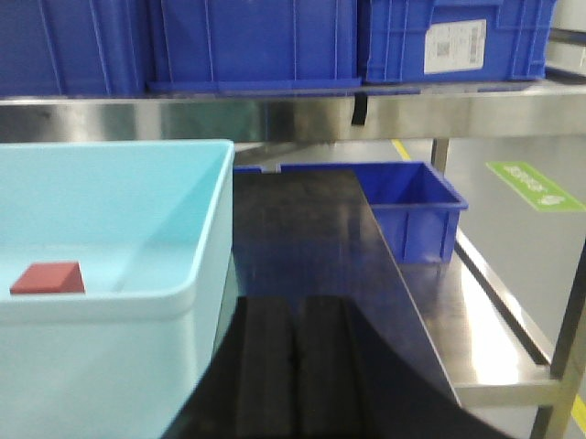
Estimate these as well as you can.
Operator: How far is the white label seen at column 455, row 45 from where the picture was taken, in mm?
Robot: Approximately 736 millimeters
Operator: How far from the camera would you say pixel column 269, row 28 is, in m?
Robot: Approximately 0.720 meters
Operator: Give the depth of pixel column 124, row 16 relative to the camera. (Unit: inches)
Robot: Approximately 24.7 inches
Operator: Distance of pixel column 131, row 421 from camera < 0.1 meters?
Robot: Nope
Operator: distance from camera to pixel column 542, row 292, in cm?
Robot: Approximately 169.6 centimeters
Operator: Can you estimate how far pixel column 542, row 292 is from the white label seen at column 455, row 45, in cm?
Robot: Approximately 130.5 centimeters
